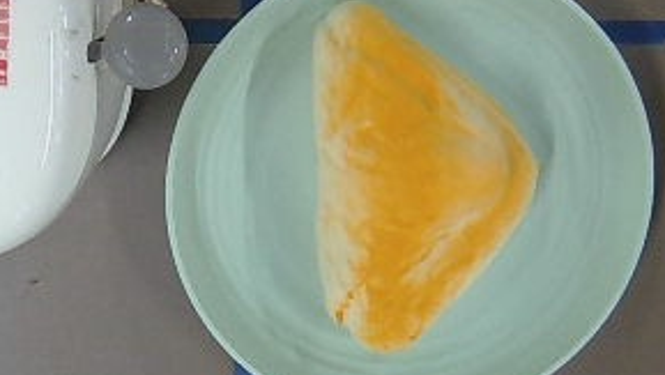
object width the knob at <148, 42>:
2.4 centimetres.
